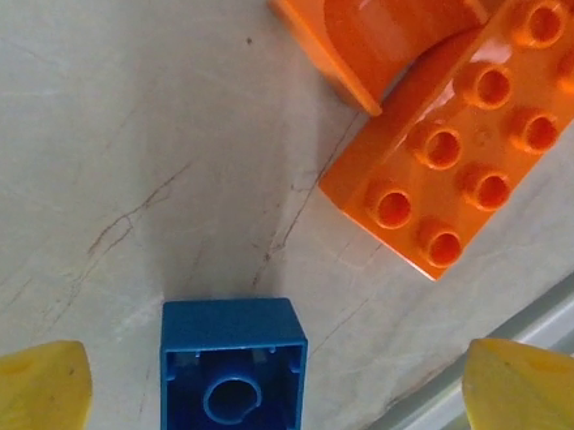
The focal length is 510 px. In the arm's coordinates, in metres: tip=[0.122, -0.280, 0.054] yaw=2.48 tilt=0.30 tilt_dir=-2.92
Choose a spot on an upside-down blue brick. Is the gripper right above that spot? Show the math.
Upside-down blue brick: pixel (232, 382)
Going straight down, the gripper lands at: (252, 299)
Gap right in the picture ≈ -0.006 m
Gap up in the picture ≈ -0.020 m
Picture right, in the arm's axes = (cos(yaw), sin(yaw)) = (cos(2.48), sin(2.48)) = (-0.789, 0.614)
Picture up, in the arm's axes = (-sin(yaw), cos(yaw)) = (-0.614, -0.789)
Move = gap right · picture right + gap up · picture up = -0.006 · (-0.789, 0.614) + (-0.020) · (-0.614, -0.789) = (0.017, 0.012) m
Goal = tip + move = (0.122, -0.280) + (0.017, 0.012) = (0.139, -0.268) m
Distance to move = √(0.017² + 0.012²) = 0.021 m
Lined up (within 0.02 m)? 0.021 ≥ 0.02, so no
